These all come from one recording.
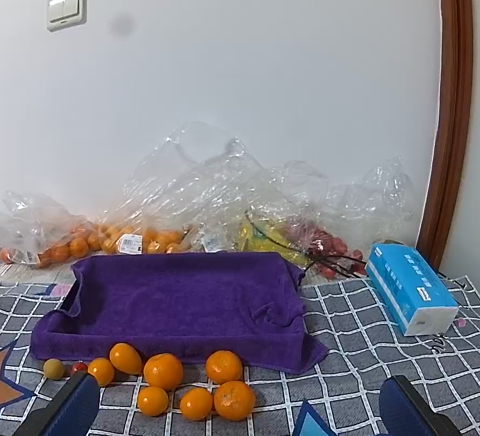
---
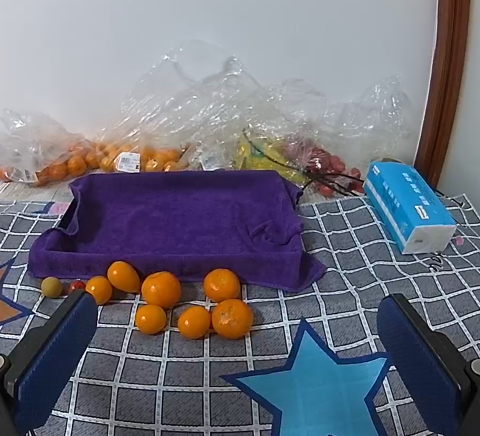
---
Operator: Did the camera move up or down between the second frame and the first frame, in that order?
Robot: up
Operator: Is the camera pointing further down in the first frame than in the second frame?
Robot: no
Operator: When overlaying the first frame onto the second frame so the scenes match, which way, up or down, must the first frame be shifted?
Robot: up
